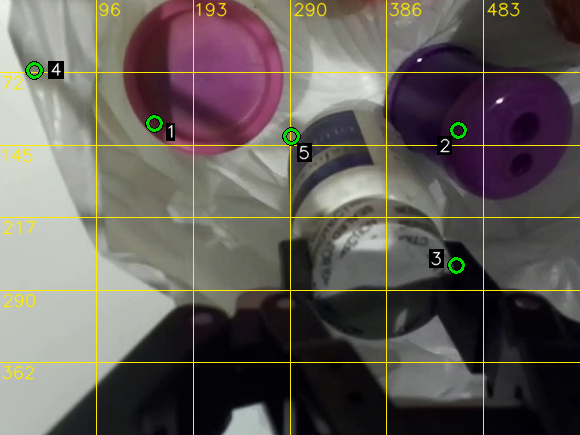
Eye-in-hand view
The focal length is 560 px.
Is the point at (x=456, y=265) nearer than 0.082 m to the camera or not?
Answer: no
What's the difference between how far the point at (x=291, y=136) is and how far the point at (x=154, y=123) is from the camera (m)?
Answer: 0.058 m
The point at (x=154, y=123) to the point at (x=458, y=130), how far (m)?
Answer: 0.102 m
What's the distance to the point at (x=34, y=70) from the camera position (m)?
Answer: 0.223 m
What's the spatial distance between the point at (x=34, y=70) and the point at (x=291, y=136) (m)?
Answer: 0.109 m
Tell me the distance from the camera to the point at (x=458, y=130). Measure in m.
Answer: 0.191 m
